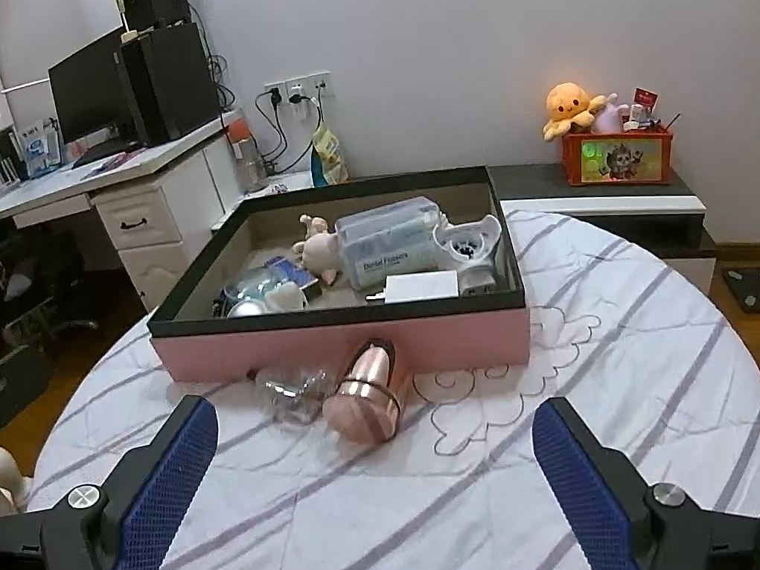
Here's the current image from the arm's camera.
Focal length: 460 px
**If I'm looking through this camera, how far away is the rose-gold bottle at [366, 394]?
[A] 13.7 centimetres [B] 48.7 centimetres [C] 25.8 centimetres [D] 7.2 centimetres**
C

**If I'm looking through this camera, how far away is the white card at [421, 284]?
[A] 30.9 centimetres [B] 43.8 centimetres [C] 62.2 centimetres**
A

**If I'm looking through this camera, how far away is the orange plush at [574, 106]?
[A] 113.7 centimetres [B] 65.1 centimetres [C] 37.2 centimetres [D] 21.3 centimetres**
A

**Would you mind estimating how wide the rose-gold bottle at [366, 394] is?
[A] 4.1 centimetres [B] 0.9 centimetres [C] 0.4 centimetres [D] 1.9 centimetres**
A

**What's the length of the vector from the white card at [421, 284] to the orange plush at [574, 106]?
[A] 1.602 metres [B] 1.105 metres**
B

